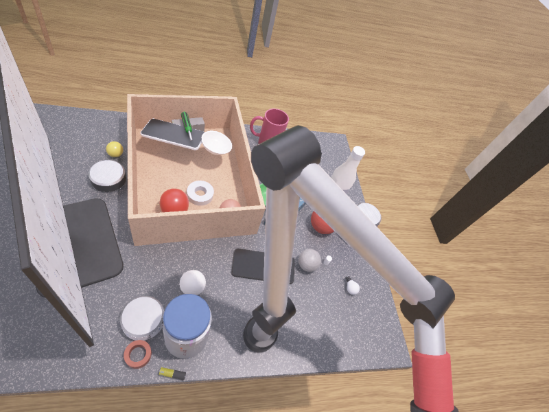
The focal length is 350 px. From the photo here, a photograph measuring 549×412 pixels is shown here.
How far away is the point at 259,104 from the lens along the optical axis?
7.551 ft

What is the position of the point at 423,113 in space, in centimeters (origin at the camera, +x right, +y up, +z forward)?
(113.8, 70.4, 265.2)

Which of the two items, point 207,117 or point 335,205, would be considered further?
point 207,117

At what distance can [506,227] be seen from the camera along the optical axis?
2.132 m

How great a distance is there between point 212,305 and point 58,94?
1.830m

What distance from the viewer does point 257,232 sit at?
0.907 meters

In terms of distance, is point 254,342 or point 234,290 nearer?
point 254,342

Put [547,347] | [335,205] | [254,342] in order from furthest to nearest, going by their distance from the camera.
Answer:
[547,347] > [254,342] > [335,205]

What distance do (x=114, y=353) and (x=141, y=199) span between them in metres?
0.373

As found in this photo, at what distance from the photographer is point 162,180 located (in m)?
0.943

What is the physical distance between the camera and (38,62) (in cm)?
208.8

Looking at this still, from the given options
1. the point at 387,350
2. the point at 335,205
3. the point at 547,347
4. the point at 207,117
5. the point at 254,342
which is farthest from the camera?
the point at 547,347

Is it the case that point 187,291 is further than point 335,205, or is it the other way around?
point 187,291

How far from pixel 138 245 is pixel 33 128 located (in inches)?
12.72

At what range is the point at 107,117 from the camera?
3.397ft

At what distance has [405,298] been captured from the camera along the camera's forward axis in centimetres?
49.4

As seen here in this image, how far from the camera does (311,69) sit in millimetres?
2674

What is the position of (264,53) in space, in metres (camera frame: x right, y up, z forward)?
(-0.076, 1.161, 2.656)

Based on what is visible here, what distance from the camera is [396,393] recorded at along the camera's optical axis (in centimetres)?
143.6

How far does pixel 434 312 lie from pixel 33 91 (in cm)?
229.1

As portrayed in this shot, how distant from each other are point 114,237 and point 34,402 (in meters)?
0.810

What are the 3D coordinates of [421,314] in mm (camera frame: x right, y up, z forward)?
(209, -155, 497)

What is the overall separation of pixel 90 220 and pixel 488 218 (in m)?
2.204
